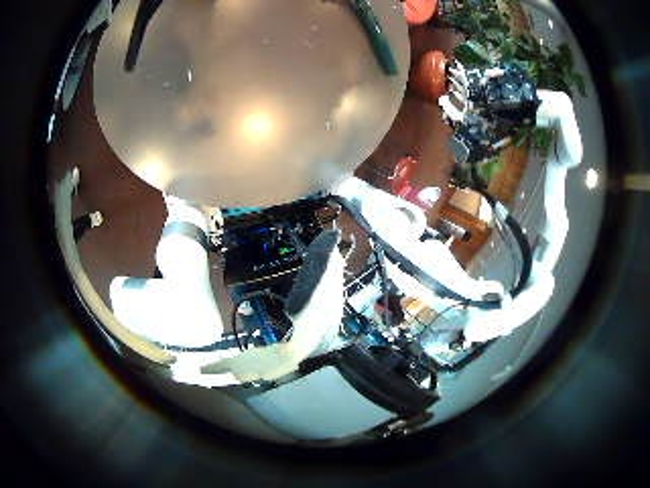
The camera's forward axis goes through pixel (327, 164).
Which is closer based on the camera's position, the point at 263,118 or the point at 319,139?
the point at 263,118

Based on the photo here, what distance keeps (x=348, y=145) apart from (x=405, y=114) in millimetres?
1825

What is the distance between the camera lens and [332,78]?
328 millimetres

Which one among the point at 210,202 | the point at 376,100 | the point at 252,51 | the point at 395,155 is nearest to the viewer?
the point at 252,51

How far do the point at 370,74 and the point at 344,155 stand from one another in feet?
0.801

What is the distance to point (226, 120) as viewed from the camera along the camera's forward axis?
23.8 centimetres

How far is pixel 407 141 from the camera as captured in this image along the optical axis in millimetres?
2060

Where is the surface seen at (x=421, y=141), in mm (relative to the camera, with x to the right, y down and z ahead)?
(1591, -405, 2349)

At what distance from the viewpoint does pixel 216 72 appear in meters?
0.198

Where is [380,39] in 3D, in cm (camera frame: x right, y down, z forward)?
(14.4, -34.1, 32.9)

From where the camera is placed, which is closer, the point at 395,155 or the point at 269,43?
the point at 269,43

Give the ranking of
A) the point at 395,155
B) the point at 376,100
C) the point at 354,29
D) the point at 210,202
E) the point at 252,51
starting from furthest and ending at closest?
the point at 395,155 > the point at 376,100 > the point at 354,29 > the point at 210,202 > the point at 252,51

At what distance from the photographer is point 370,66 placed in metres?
0.377

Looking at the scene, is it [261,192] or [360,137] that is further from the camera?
[360,137]

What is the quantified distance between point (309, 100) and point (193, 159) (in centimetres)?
25.9

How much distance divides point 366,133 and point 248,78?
34.0cm

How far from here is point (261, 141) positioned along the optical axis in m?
0.287

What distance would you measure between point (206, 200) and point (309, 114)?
283mm

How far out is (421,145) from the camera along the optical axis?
238.6 cm

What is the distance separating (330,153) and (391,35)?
0.440 meters

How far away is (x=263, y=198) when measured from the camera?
32.7 cm

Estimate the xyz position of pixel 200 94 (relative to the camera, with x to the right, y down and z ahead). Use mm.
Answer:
(-215, -119, 195)

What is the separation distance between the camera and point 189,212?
0.738 feet
